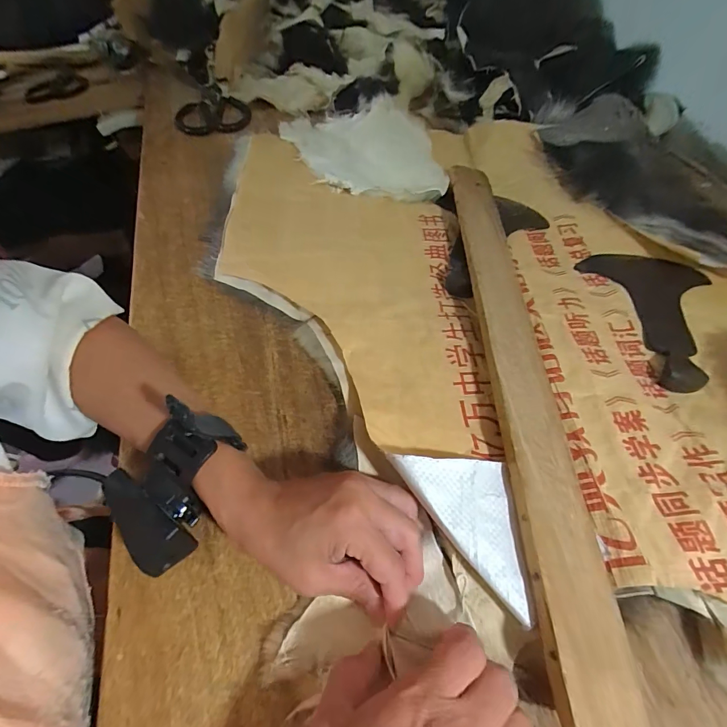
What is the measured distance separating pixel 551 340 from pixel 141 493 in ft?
1.09

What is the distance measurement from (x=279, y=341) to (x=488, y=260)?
0.21 meters

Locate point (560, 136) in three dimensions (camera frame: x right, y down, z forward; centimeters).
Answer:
(24.6, -28.4, 48.6)

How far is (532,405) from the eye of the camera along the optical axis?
0.930 ft

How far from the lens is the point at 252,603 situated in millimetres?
244

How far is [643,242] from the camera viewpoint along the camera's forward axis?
0.40 m

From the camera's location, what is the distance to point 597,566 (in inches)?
8.98

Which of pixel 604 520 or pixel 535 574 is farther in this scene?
pixel 604 520

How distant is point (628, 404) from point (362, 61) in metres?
0.66

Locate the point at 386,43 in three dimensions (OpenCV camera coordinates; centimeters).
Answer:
(3.7, -51.6, 62.6)

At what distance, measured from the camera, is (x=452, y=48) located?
60.3cm

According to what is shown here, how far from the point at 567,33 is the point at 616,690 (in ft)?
2.33

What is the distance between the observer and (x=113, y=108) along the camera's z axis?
731 mm

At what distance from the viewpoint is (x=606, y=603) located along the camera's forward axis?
21.6 centimetres

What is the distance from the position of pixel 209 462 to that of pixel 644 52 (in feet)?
2.27

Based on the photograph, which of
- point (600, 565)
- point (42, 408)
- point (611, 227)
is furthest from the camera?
point (611, 227)

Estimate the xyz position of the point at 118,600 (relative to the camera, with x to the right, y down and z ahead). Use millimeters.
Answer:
(-155, 150, 245)

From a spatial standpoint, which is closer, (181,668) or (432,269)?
(181,668)

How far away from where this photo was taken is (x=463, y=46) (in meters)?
0.58

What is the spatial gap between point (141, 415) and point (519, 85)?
2.138ft

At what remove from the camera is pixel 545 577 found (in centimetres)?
21.7

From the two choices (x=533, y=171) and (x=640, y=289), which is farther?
(x=533, y=171)

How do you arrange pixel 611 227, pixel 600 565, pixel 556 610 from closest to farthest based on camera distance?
pixel 556 610
pixel 600 565
pixel 611 227
